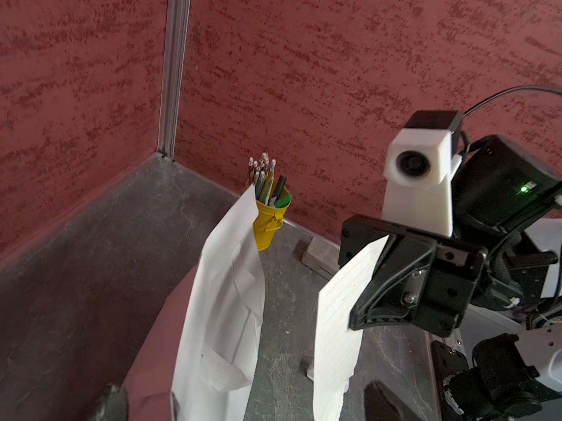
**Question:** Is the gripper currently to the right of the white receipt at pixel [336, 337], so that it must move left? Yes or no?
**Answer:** No.

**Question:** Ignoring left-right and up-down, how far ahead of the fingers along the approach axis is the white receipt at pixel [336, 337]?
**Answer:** 6.3 centimetres.

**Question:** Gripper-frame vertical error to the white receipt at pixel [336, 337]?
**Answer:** 3.7 centimetres down.

